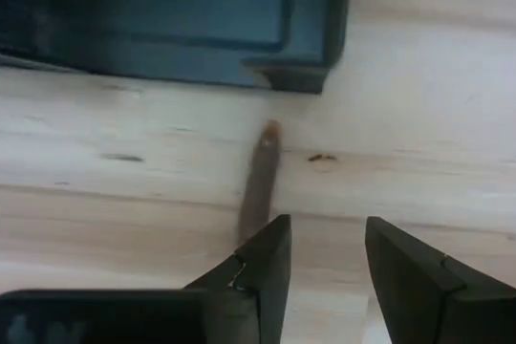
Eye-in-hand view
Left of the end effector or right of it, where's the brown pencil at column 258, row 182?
left
